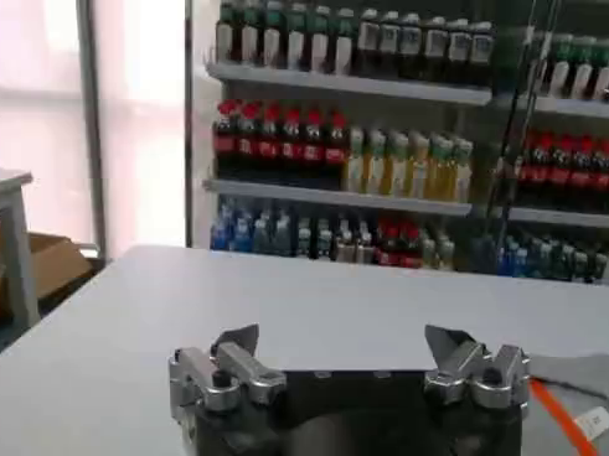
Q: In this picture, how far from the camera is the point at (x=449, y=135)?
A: 142.8 cm
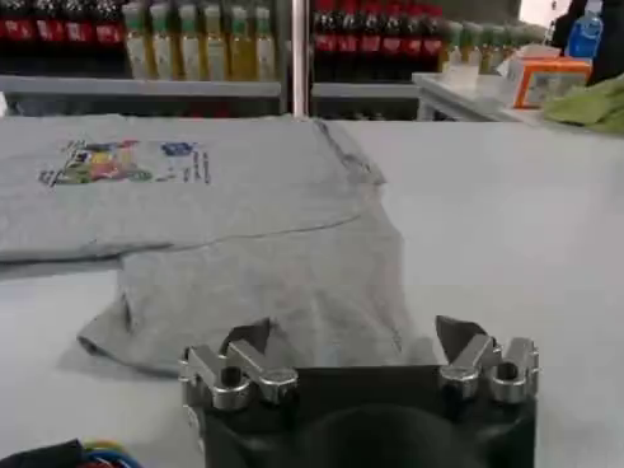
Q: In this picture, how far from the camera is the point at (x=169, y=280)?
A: 26.8 cm
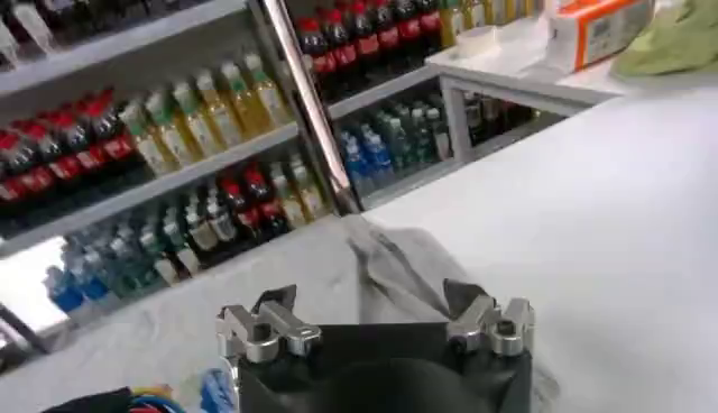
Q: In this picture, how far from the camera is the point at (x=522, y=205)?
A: 36.6 cm
